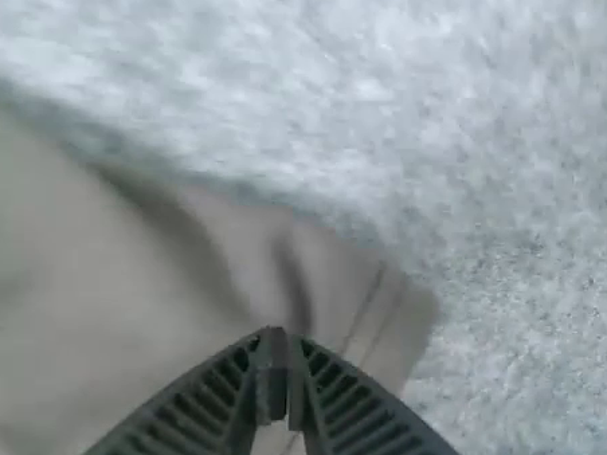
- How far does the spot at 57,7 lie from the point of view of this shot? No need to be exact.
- 16 cm.
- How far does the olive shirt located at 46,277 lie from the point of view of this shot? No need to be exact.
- 16 cm.
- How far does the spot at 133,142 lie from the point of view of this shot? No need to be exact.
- 16 cm.
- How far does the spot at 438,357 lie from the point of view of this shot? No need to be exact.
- 18 cm.
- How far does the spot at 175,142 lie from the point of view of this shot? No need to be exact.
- 16 cm.
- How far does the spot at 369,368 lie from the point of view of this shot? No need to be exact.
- 18 cm.
